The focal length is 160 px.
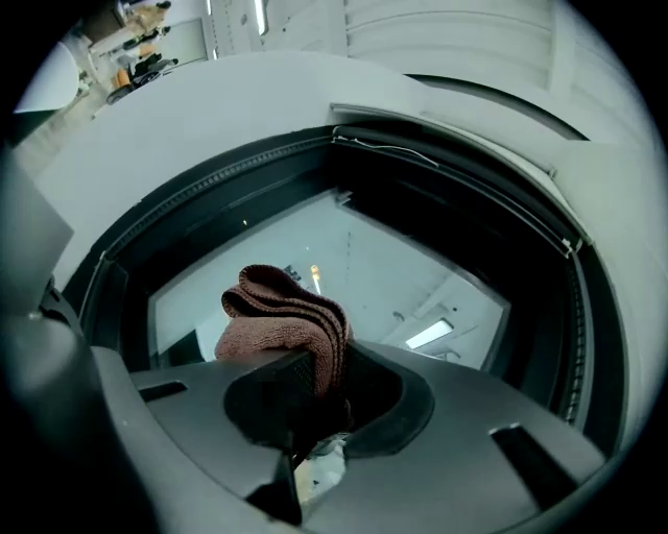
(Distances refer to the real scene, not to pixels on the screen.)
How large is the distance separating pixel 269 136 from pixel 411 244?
0.525 metres

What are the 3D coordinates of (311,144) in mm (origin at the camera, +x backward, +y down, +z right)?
(-401, -358, -65)

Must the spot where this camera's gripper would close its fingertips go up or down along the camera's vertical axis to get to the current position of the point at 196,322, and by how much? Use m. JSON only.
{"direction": "down", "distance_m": 0.186}

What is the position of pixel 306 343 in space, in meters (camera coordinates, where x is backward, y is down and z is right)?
(-0.083, 0.045, -0.015)

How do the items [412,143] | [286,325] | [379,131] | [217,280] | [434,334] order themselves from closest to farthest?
[286,325], [412,143], [379,131], [217,280], [434,334]

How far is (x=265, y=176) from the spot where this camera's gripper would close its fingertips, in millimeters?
438

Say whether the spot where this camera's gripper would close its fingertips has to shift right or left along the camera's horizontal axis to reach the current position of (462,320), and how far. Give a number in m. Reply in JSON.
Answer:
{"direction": "right", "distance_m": 1.536}

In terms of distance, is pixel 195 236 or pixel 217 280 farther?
pixel 217 280

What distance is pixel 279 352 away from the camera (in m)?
0.081

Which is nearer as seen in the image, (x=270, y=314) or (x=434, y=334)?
(x=270, y=314)

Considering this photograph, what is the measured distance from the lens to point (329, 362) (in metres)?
0.089

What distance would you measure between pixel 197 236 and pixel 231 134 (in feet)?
0.913

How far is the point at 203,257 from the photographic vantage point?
383 millimetres

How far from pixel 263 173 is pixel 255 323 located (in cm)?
42.0

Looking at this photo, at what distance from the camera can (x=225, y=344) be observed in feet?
0.257

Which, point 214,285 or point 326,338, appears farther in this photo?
point 214,285

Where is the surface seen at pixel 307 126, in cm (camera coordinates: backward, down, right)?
(-39.0, -42.3, -8.0)

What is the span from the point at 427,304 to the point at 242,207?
6.749ft

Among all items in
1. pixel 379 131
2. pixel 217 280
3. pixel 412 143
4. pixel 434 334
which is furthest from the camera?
pixel 434 334

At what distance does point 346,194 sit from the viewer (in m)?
0.643

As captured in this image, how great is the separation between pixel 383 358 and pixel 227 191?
458 mm

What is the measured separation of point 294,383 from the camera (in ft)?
0.244

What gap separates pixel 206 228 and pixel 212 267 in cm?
13.6

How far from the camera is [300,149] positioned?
390 mm

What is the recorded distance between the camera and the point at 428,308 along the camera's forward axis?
1744 millimetres

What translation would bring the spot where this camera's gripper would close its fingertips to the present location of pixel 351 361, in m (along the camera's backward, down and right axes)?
(0.018, 0.007, 0.018)

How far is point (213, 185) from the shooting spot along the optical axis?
11.90 inches
